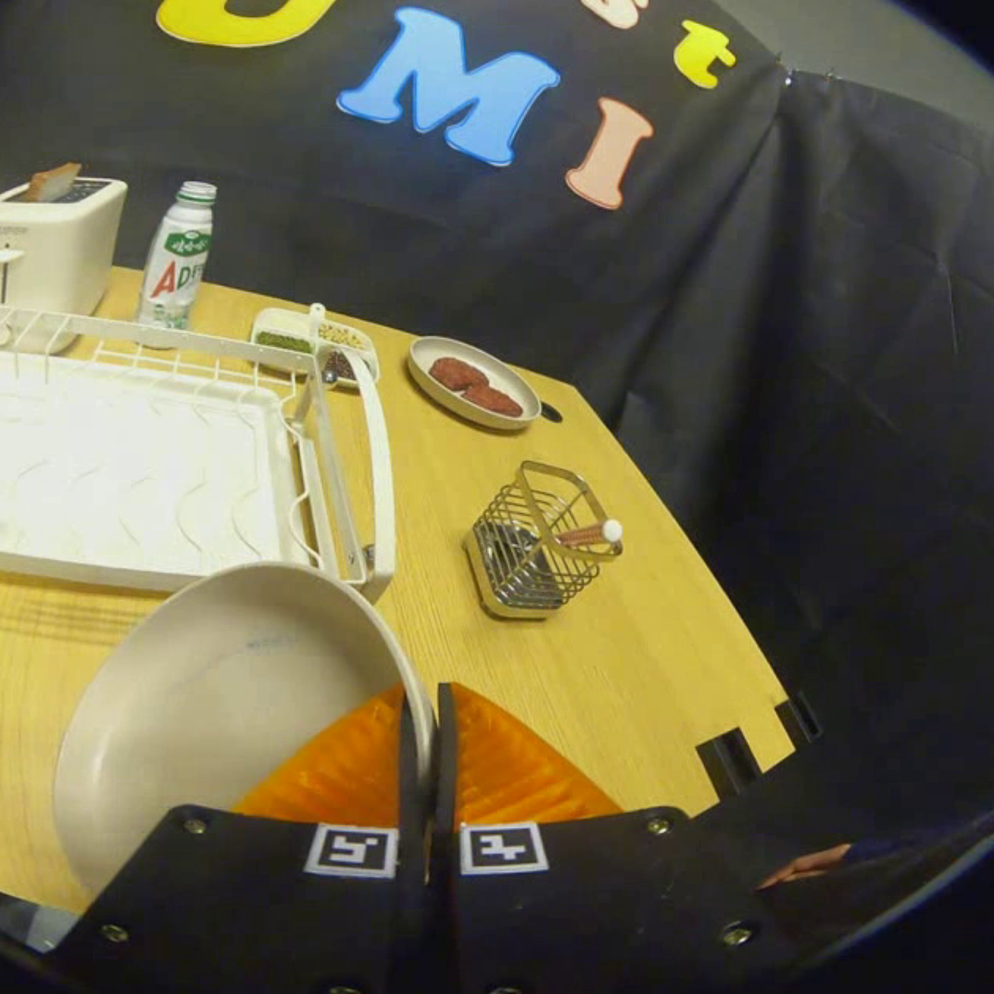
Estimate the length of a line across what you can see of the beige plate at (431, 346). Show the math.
Real size ≈ 20.6 cm
Edge pixels: (409, 352), (536, 416)
Apparent size = sqrt((536 - 409)^2 + (416 - 352)^2) = 142 px
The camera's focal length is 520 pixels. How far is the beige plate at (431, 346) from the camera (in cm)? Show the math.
Distance from the camera = focal length * real size / apparent size = 520 * 20.6 / 142 = 75.4 cm
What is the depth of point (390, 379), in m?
0.657
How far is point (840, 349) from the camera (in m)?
0.742
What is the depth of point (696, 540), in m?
1.078
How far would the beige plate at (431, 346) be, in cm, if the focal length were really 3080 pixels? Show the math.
Distance from the camera = focal length * real size / apparent size = 3080 * 20.6 / 142 = 446.8 cm
